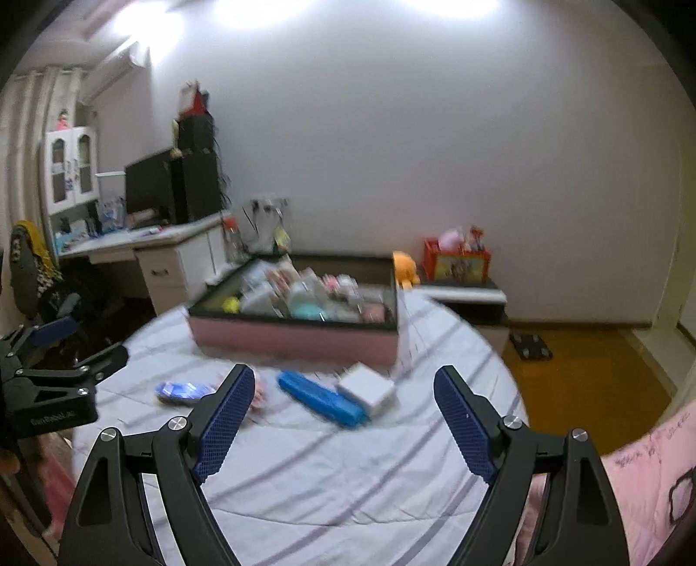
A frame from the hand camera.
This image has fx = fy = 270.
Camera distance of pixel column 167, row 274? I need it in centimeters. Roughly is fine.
~105 cm
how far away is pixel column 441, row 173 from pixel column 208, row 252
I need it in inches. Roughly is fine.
~49 in
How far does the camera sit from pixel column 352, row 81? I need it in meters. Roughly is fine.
~1.04 m
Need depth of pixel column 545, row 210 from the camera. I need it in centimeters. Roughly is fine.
~118 cm
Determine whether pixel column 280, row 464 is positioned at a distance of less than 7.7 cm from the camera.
no
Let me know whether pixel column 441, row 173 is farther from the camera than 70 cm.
yes
